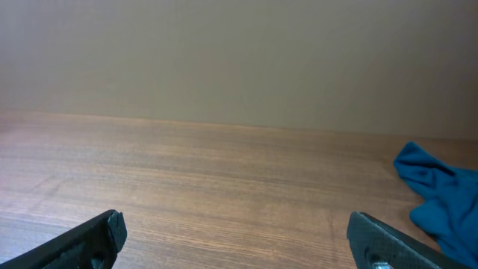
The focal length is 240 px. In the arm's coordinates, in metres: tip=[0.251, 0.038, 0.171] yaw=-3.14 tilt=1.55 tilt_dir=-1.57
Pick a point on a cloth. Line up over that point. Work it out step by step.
Cloth: pixel (445, 184)
Going straight down, the gripper lands: below the image
Gap right in the image ≈ 0.317 m
Gap up in the image ≈ 0.227 m
Image right, in the arm's axes = (cos(yaw), sin(yaw)) = (cos(-3.14), sin(-3.14)) = (-1.000, -0.002)
Image up, in the arm's axes = (-sin(yaw), cos(yaw)) = (0.002, -1.000)
Move = gap right × image right + gap up × image up = 0.317 × (-1.000, -0.002) + 0.227 × (0.002, -1.000) = (-0.317, -0.228) m
Goal = tip + move = (0.251, 0.038) + (-0.317, -0.228) = (-0.066, -0.190) m
Distance to move = √((-0.317)² + (-0.228)²) = 0.390 m
Lined up before moving (within 0.02 m)? 0.390 ≥ 0.02, so no
